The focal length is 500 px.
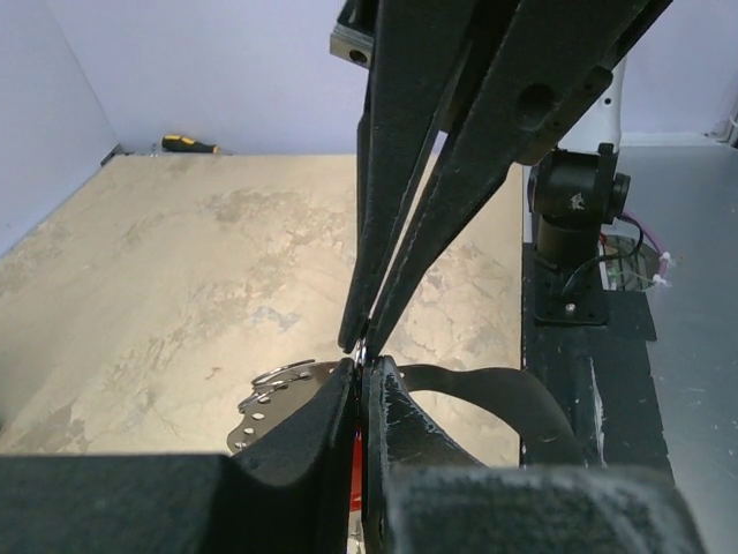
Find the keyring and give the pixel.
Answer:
(361,352)

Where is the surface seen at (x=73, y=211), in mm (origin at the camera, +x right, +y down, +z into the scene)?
(-454, -100, 784)

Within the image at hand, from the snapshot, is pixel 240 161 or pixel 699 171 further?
pixel 240 161

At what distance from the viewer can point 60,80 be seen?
82.8cm

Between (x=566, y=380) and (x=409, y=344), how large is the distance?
0.501 ft

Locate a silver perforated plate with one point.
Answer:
(268,404)

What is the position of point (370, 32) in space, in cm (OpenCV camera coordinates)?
(0.1, -7.3, 14.9)

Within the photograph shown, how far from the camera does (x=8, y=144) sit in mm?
749

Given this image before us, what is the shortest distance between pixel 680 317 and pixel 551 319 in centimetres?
12.4

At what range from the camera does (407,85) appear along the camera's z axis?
10.6cm

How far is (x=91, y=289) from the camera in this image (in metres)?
0.639

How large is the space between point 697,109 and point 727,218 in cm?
20.5

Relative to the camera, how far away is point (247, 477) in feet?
0.139

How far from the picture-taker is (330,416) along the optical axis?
0.100 m

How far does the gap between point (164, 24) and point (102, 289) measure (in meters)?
0.429

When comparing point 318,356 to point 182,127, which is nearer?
point 318,356

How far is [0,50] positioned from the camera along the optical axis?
2.401ft

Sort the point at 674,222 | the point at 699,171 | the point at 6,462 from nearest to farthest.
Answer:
the point at 6,462 < the point at 674,222 < the point at 699,171

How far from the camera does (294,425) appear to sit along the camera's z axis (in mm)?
95
